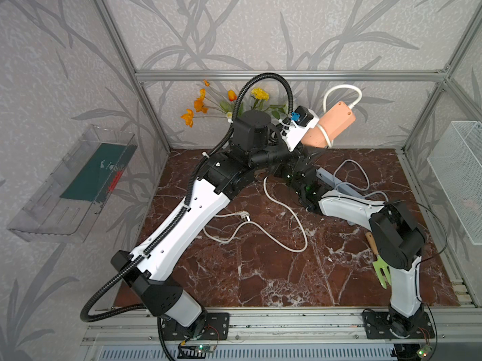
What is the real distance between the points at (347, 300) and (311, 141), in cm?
55.1
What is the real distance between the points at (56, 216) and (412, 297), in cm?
90.7
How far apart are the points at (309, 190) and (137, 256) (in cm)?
46.9
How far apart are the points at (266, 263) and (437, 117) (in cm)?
91.8
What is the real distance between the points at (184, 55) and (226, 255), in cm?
74.3
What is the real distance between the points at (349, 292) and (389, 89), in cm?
80.0
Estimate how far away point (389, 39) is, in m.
0.881
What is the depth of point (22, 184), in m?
0.564
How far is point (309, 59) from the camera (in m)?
0.942
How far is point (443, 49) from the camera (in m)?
0.905
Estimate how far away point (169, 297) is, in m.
0.450
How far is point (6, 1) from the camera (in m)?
0.531
